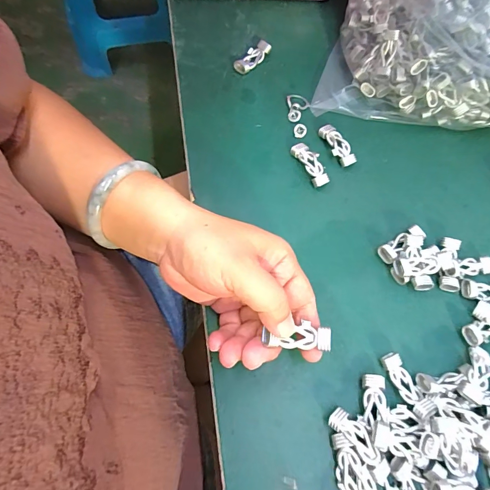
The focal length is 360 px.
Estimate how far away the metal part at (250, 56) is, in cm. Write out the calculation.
Opposite edges: (236, 72), (269, 43)
True span ≈ 4.6 cm
Apparent span = √((269 − 236)² + (72 − 43)²) = 44 px
Distance = focal length × true span / apparent span = 360 × 4.6 / 44 = 37.6 cm
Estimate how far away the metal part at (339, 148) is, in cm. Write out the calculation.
Opposite edges: (324, 125), (353, 164)
True span ≈ 4.6 cm
Apparent span = √((353 − 324)² + (164 − 125)²) = 49 px
Distance = focal length × true span / apparent span = 360 × 4.6 / 49 = 33.8 cm
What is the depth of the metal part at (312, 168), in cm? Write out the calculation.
Opposite edges: (296, 143), (325, 185)
True span ≈ 4.6 cm
Apparent span = √((325 − 296)² + (185 − 143)²) = 51 px
Distance = focal length × true span / apparent span = 360 × 4.6 / 51 = 32.5 cm
